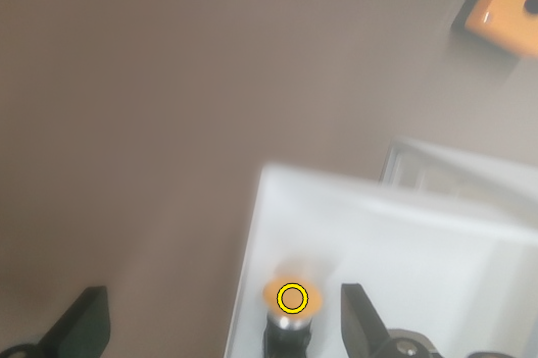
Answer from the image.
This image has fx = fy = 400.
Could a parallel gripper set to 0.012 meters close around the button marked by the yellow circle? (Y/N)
N

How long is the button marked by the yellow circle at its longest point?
0.039 meters

